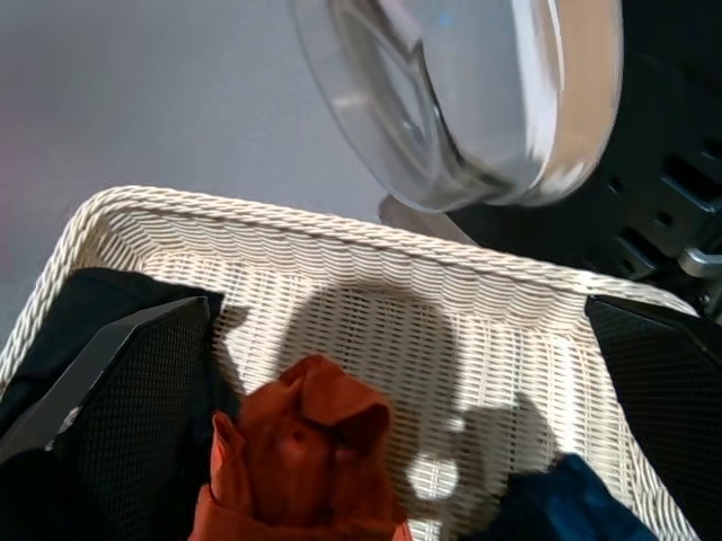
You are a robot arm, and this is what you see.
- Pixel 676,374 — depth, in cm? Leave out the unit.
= 7.3
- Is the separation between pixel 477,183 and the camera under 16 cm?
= nope
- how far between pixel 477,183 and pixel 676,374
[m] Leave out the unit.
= 0.188
